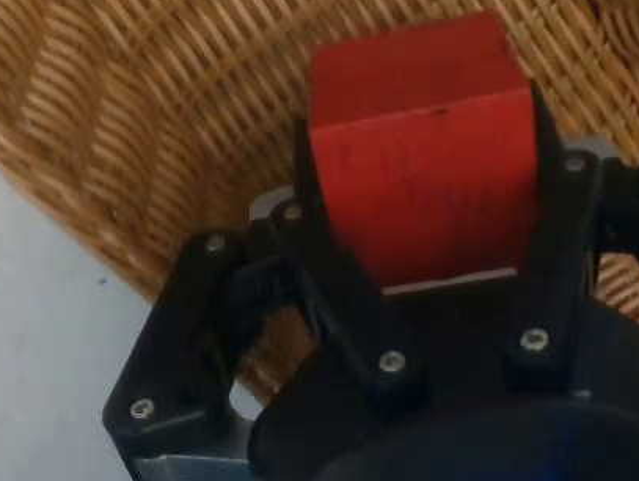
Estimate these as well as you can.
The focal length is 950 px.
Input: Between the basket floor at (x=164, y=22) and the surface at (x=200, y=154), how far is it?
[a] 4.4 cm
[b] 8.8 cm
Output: a
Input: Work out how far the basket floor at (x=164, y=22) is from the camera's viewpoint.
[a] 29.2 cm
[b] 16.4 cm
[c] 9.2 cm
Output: a
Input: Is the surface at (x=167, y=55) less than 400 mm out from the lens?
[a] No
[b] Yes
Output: b
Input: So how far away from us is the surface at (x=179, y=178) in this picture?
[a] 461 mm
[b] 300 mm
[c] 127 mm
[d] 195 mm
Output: b
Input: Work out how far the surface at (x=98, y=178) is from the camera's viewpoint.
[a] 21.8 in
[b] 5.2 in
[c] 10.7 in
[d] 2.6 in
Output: c
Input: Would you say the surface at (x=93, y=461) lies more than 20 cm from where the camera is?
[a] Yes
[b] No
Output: a
